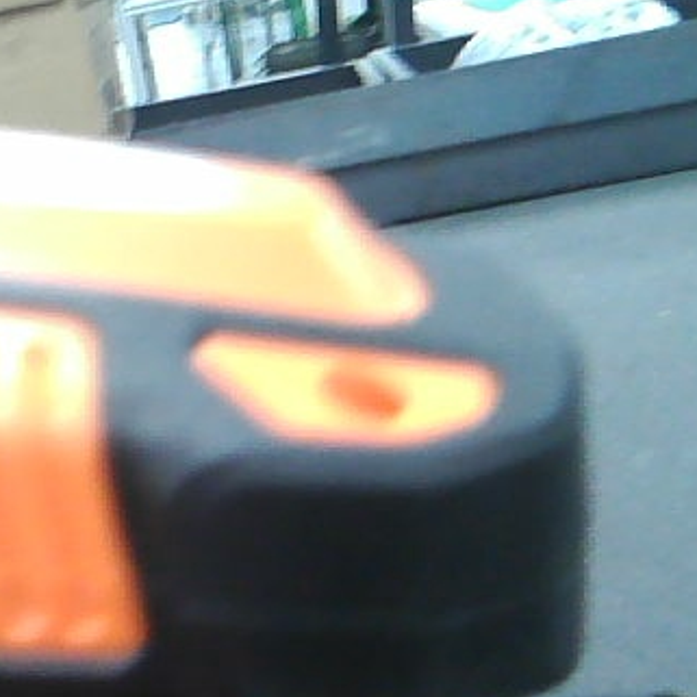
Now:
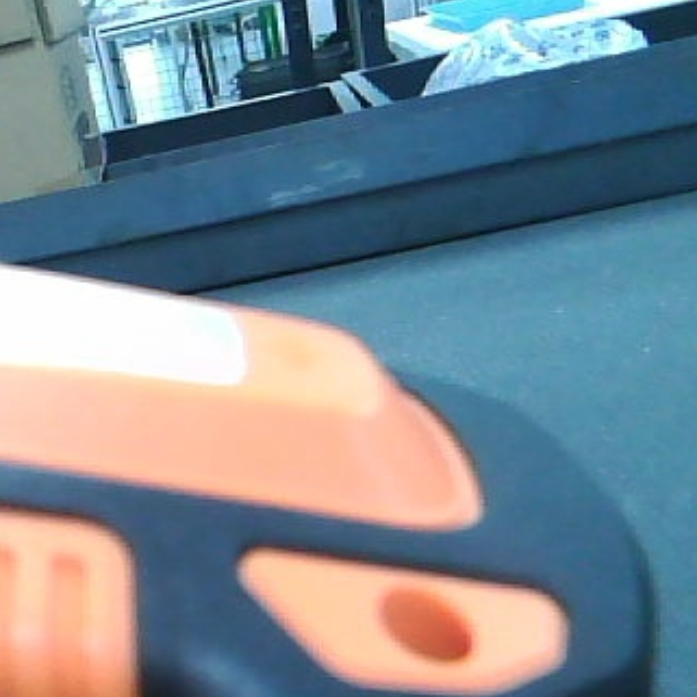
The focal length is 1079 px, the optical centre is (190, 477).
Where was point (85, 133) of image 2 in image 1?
[112, 101]
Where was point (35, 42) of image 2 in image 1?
[66, 2]
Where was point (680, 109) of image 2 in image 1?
out of view
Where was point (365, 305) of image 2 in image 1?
hidden
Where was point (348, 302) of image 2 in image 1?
hidden
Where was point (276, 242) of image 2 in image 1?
hidden
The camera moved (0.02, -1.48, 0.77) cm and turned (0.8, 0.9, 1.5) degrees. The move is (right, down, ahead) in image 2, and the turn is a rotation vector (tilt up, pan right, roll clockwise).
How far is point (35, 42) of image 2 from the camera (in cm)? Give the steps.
In image 1: (66, 2)
Lens distortion: small
Without the rotation = (66, 2) rotated by (-0.8, -0.9, -1.5) degrees = (37, 23)
Disparity in y = 23 - 42 = -19 px
Pixels from centre = 23 - 477 = -454 px
Depth = (focal length * move down - pixels from centre * move ahead) / disparity = (1079 * (-1.48) - (-454) * 0.77) / (-19) = (-1596.92 - (-349.58)) / (-19) = -1247.34 / (-19) = 65.6 cm
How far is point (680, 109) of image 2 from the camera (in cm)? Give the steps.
In image 1: out of view, so can't triangulate
Depth ≈ 64.2 cm
